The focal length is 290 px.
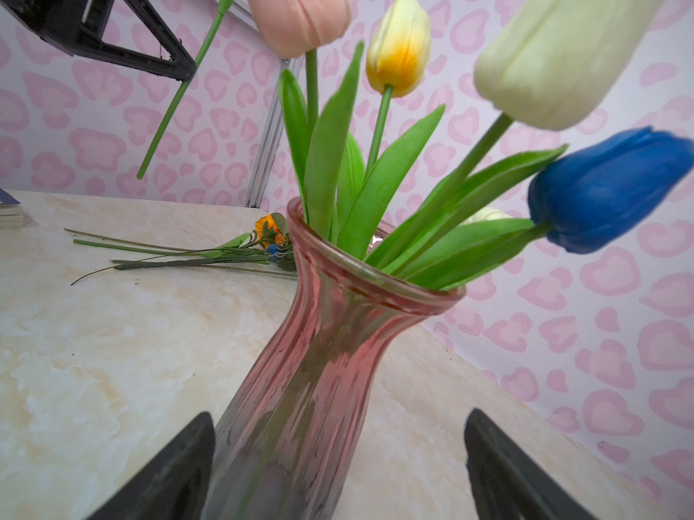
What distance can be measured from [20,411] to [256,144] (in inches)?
28.99

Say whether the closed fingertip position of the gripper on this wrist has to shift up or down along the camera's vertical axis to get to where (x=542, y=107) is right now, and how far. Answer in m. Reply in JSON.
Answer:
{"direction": "up", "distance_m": 0.088}

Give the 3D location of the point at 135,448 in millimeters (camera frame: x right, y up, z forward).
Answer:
(-163, -135, 216)

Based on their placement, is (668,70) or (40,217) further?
(668,70)

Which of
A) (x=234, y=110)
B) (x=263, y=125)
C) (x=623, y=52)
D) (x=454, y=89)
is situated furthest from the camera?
(x=263, y=125)

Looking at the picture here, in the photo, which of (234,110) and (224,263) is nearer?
(224,263)

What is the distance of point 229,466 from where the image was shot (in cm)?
17.1

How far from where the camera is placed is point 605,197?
95 millimetres

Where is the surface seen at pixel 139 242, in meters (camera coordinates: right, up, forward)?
(-0.324, 0.025, 0.444)

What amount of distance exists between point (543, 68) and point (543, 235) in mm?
63

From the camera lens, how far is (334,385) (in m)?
0.150

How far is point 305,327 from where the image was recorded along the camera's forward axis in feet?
0.490

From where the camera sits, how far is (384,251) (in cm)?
13.0

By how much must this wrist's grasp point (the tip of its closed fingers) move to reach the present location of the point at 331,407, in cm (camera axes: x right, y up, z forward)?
(-0.4, -2.3, 6.0)

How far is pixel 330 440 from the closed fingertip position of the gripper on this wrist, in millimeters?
80

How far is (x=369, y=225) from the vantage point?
0.164 metres

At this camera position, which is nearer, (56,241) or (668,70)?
(56,241)

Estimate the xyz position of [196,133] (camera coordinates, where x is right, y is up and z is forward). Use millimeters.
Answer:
(-358, 280, 680)

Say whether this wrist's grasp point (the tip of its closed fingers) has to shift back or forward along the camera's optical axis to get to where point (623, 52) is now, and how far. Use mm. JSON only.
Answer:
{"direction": "back", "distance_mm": 24}

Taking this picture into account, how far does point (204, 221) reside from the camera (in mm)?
605

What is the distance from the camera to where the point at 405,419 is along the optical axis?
364 millimetres

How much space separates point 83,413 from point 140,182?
557 mm

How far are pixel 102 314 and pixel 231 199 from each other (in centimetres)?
58.1

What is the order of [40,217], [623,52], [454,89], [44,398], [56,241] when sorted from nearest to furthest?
[623,52], [44,398], [56,241], [40,217], [454,89]

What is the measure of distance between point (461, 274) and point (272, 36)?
116 mm

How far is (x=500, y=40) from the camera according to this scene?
7.7 cm

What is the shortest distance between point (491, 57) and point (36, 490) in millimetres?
314
